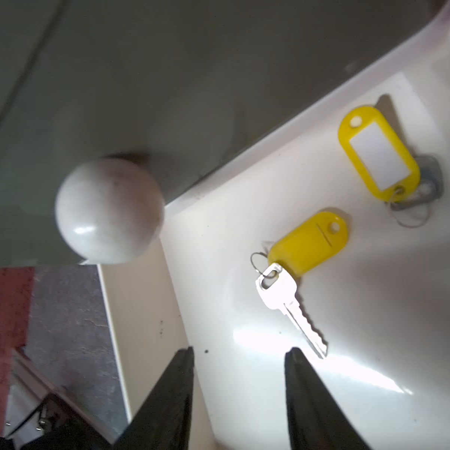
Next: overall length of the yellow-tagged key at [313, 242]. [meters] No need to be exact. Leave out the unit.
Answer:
0.04
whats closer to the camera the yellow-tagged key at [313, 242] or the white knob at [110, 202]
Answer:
white knob
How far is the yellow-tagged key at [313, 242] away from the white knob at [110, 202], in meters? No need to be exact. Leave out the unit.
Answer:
0.11
